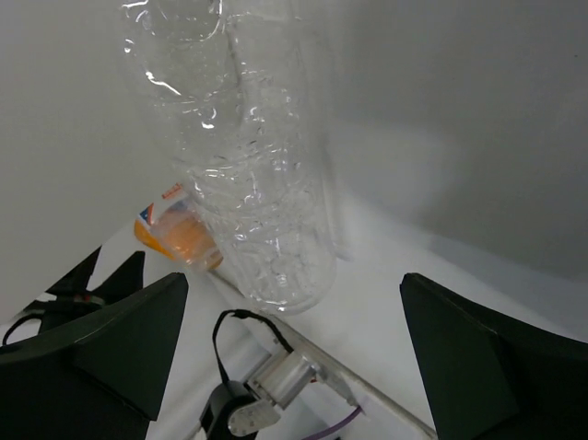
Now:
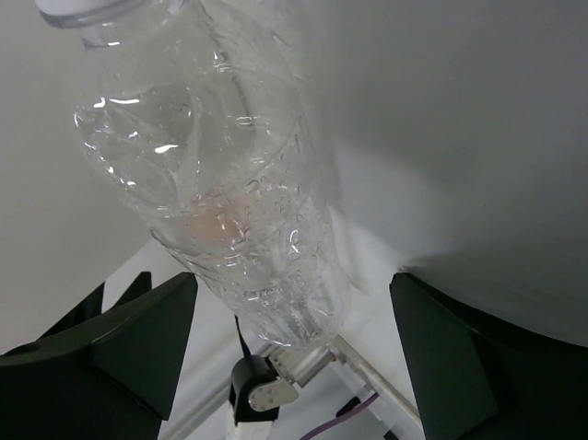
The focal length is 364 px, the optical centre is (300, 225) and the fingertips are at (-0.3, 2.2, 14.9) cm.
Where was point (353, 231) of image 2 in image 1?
[342, 192]
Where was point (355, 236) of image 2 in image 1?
[343, 196]
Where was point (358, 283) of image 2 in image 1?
[342, 249]
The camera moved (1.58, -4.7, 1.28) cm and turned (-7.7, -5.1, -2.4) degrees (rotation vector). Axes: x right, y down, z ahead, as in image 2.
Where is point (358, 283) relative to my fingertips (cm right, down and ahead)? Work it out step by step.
In image 1: (342, 249)
Lens distortion: small
With the camera's turn undone = (342, 249) rotated by (7.7, 5.1, 2.4) degrees = (375, 202)
Disparity in y = 202 - 283 = -81 px
Pixels from centre = 202 - 225 = -23 px
Depth = (focal length * move down - pixels from centre * move ahead) / disparity = (364 * (-4.7) - (-23) * 1.28) / (-81) = (-1710.8 - (-29.44)) / (-81) = -1681.36 / (-81) = 20.8 cm
Right of the camera = (x - centre x) * depth / focal length = (358 - 300) * 20.8 / 364 = 3.3 cm
Down from the camera = (y - centre y) * depth / focal length = (283 - 225) * 20.8 / 364 = 3.3 cm
Offset = (right, down, depth) - fingertips = (3.3, 3.3, 20.8) - (-0.3, 2.2, 14.9) = (3.6, 1.1, 5.9) cm
Would closing now pinch that exact spot? no
